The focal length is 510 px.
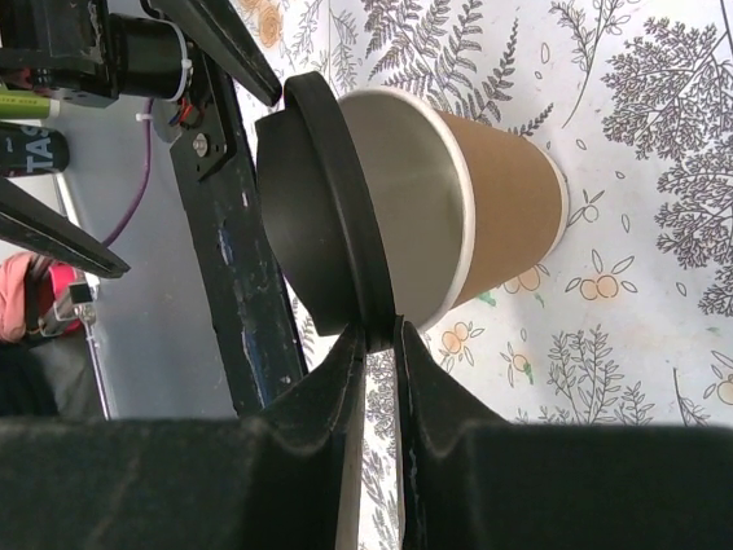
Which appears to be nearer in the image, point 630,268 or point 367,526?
point 630,268

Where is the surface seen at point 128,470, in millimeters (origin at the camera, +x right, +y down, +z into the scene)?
(-15, 12, 33)

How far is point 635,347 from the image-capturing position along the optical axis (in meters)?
0.205

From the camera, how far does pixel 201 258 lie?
0.483 m

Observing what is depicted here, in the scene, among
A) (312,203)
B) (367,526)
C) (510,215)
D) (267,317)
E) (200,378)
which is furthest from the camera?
(200,378)

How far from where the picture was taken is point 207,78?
42.0 cm

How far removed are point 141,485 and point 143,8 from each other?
53.1 cm

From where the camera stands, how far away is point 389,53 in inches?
11.06

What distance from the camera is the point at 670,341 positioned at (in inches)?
7.68

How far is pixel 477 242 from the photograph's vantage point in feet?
0.498

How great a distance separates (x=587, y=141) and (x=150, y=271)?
51.1 cm

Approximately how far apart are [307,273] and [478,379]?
0.163m

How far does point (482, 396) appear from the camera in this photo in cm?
26.6

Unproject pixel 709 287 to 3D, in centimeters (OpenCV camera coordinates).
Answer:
(12.7, 0.5, 18.3)

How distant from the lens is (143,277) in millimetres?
609

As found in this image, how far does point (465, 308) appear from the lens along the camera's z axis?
26.7cm

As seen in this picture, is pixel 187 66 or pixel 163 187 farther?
pixel 163 187

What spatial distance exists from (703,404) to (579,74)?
14.1 cm

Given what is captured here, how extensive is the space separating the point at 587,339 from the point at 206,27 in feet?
0.619

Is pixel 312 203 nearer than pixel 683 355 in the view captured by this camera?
Yes

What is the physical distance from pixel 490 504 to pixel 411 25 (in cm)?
27.9

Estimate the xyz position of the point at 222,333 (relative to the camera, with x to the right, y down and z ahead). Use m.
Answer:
(-0.131, 0.053, 0.470)

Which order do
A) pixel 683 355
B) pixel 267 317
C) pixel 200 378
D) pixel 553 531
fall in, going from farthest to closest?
1. pixel 200 378
2. pixel 267 317
3. pixel 683 355
4. pixel 553 531
